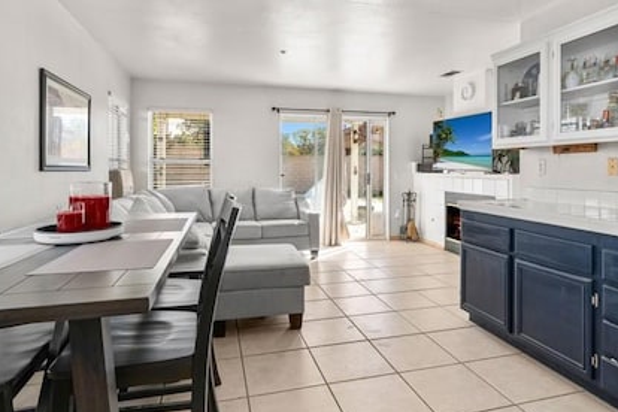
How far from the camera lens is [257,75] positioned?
515 cm

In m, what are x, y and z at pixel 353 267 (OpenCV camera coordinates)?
(0.54, 0.71, 4.79)

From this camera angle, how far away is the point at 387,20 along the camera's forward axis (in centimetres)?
311

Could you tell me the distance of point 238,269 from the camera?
2895mm

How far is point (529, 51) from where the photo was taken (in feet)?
8.71

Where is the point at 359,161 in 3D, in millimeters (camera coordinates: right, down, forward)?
(852, -766, 6545)

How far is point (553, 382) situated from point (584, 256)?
752 mm

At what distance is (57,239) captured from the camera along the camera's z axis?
1.51 meters

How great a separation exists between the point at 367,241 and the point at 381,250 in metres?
0.74

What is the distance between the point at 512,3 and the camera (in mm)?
2739

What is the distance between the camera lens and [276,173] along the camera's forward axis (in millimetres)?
6186

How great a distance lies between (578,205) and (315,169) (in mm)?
4167

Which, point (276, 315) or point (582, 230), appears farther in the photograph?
point (276, 315)

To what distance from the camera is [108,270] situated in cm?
116

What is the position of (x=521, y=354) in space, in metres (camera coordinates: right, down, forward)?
(1.34, 0.91, 2.54)

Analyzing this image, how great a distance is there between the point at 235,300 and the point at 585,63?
9.32 ft

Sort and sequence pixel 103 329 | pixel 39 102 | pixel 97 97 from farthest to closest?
pixel 97 97 → pixel 39 102 → pixel 103 329

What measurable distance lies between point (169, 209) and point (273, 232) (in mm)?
1324

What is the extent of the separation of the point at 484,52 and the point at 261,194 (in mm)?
3382

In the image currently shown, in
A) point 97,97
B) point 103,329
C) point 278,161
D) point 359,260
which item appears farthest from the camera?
point 278,161

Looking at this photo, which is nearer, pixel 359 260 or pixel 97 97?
pixel 97 97

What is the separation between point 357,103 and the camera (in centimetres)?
633
